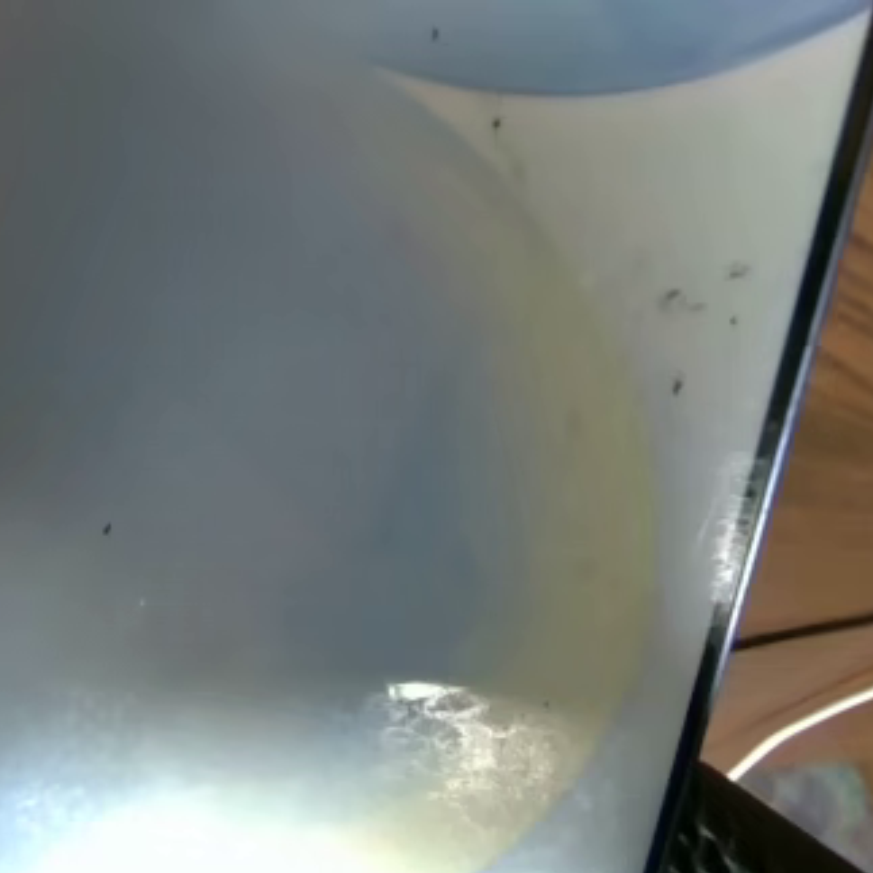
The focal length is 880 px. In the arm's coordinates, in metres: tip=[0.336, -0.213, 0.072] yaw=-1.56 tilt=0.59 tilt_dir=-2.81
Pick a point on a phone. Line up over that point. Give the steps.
Phone: at (333, 279)
Spot straight below the gripper: (312, 799)
Error right in the image ≈ 0.007 m
Error up in the image ≈ 0.053 m
Image right, in the arm's axes = (cos(yaw), sin(yaw)) = (cos(-1.56), sin(-1.56)) = (0.011, -1.000)
Image up, in the arm's axes = (-sin(yaw), cos(yaw)) = (1.000, 0.011)
Move = error right × image right + error up × image up = 0.007 × (0.011, -1.000) + 0.053 × (1.000, 0.011) = (0.053, -0.006) m
Target = tip + move = (0.336, -0.213) + (0.053, -0.006) = (0.389, -0.219) m
Distance to move = √(0.053² + (-0.006)²) = 0.053 m
Already lined up (within 0.02 m)? 0.053 ≥ 0.02, so no
